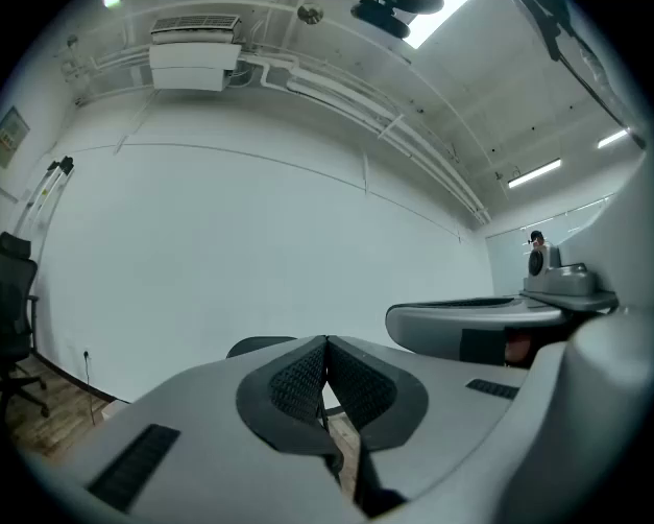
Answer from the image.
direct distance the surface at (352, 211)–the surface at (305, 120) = 115 centimetres
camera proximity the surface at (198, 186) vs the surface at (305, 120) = the surface at (198, 186)
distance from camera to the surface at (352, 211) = 136 centimetres
